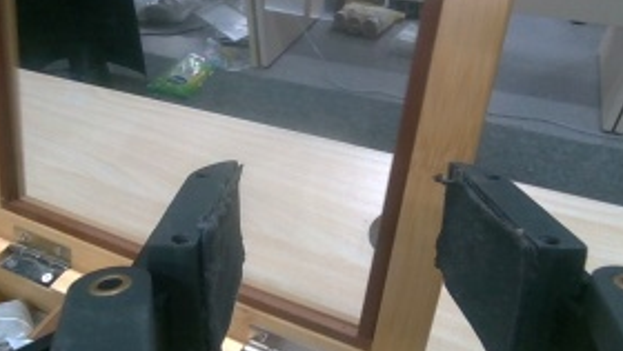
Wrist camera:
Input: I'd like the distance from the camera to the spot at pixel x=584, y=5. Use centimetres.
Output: 128.1
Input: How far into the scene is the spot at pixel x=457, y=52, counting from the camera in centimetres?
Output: 13.1
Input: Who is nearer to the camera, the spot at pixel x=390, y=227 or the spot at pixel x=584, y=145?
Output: spot at pixel x=390, y=227
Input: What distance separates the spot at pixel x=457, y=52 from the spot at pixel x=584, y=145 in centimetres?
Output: 145.1
